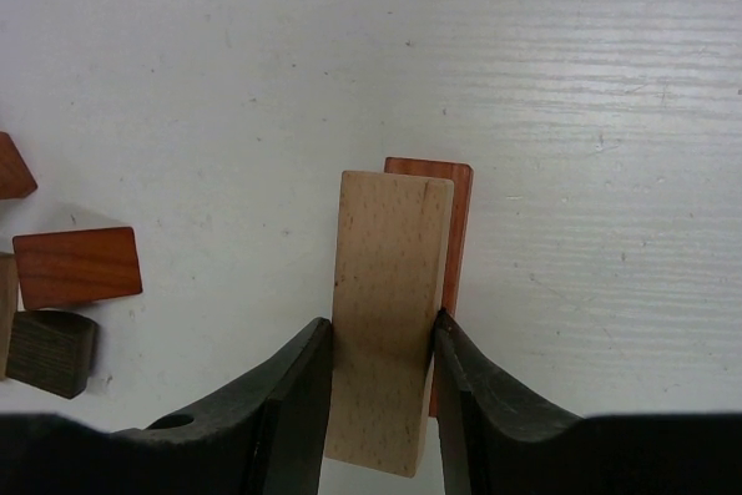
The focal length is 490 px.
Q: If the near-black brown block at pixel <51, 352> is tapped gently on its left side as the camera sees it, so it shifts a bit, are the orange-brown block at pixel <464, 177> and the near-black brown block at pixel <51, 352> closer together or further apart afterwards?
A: Closer together.
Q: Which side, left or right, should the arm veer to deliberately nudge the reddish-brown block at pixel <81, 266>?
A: Left.
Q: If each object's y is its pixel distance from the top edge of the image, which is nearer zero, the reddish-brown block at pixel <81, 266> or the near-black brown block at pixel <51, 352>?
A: The reddish-brown block.
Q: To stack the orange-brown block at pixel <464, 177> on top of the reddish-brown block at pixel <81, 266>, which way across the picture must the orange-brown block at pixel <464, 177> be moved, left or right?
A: Left.
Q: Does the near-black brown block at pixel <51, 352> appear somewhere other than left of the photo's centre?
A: No.
